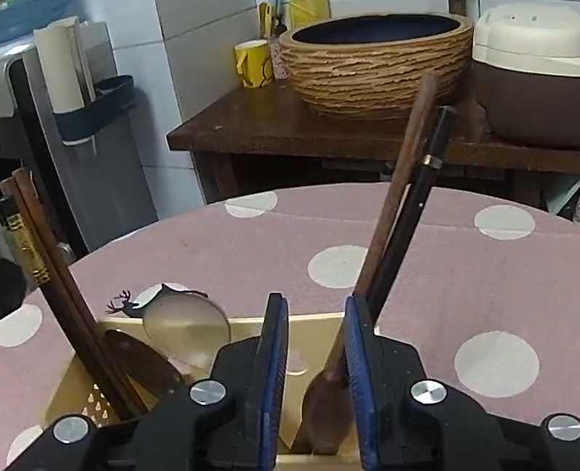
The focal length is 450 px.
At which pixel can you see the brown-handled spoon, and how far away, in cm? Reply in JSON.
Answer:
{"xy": [326, 409], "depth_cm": 13.3}

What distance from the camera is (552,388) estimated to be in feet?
0.94

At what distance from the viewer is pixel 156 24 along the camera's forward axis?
805 millimetres

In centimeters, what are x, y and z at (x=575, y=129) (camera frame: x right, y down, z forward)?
(40.9, -14.5, 53.7)

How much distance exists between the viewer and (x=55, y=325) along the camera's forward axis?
1.440 ft

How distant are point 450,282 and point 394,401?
1.139ft

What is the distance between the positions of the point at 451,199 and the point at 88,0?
33.85 inches

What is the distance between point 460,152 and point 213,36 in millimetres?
638

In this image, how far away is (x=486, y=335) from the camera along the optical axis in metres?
0.34

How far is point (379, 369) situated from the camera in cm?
9.0

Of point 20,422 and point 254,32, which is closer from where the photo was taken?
point 20,422

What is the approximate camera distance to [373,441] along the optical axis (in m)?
0.07

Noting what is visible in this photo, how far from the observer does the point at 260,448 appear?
73 mm

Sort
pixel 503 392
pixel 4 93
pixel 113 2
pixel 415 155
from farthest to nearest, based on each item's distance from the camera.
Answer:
pixel 113 2
pixel 4 93
pixel 503 392
pixel 415 155

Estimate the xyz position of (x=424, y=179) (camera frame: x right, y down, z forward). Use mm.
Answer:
(47, -19, 152)

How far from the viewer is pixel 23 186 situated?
17.8cm

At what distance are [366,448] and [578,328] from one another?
0.34 metres

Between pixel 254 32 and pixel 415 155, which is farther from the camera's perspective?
pixel 254 32
